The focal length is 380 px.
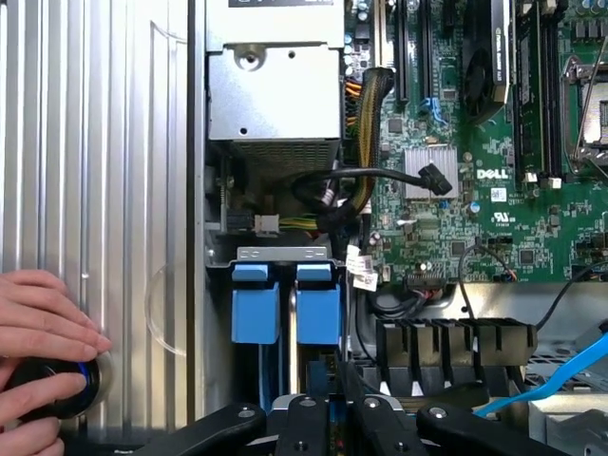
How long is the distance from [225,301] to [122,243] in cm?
19.2

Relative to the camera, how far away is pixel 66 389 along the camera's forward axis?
0.289 m

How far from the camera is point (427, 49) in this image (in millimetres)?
319

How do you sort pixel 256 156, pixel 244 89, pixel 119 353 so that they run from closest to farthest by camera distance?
pixel 244 89 < pixel 256 156 < pixel 119 353

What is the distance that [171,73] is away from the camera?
355mm

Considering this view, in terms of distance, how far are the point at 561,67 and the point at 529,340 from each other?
0.790 feet

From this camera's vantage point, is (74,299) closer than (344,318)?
No

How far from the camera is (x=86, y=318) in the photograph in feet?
1.049

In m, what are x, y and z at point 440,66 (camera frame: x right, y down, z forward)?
(0.120, -0.145, 0.325)

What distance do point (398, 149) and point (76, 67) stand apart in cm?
31.6

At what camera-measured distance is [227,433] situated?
0.093m

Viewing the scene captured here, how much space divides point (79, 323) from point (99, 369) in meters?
0.062

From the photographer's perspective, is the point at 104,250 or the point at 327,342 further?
the point at 104,250

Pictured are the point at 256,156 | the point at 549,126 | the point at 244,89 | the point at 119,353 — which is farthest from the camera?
the point at 119,353

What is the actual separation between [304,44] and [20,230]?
334mm

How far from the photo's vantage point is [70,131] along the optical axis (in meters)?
0.356

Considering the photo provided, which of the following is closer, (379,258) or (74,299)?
(379,258)

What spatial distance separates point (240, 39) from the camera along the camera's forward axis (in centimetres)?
17.8

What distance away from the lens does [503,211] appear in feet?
1.049

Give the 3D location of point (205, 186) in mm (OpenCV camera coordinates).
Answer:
(-46, -22, 177)

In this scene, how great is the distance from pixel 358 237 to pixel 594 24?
286 mm

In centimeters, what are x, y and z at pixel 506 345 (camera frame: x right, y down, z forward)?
(13.3, 7.4, 24.2)

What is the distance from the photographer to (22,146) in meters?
0.356
